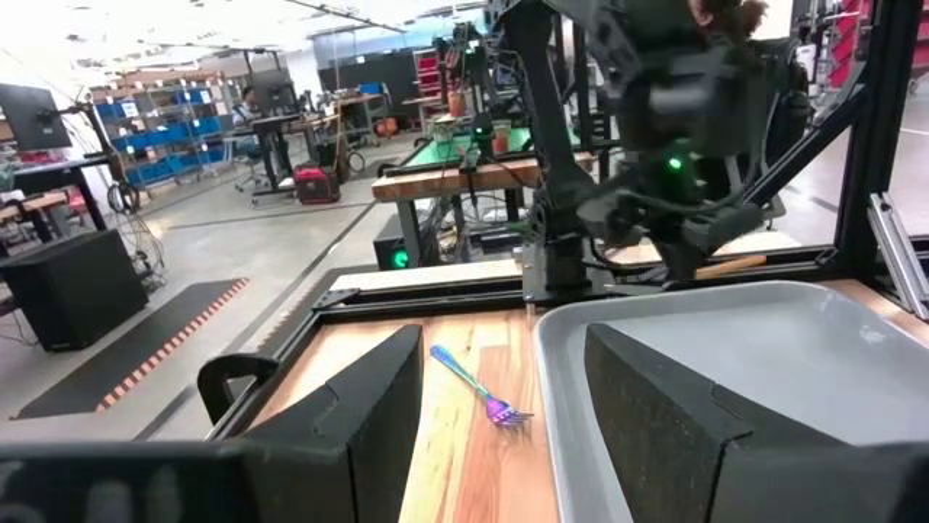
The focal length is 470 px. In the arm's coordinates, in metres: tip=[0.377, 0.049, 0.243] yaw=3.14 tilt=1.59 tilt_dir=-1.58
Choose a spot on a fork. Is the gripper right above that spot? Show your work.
Fork: at (479, 391)
Going straight down, the gripper lands: below the image
Error right in the image ≈ -0.038 m
Error up in the image ≈ 0.343 m
Image right, in the arm's axes = (cos(yaw), sin(yaw)) = (cos(3.14), sin(3.14)) = (-1.000, 0.002)
Image up, in the arm's axes = (-sin(yaw), cos(yaw)) = (-0.002, -1.000)
Move = error right · image right + error up · image up = -0.038 · (-1.000, 0.002) + 0.343 · (-0.002, -1.000) = (0.037, -0.343) m
New position = tip + move = (0.377, 0.049) + (0.037, -0.343) = (0.414, -0.294) m
Length of the move = √(0.037² + (-0.343)²) = 0.345 m
Lined up (within 0.02 m)? 0.345 ≥ 0.02, so no
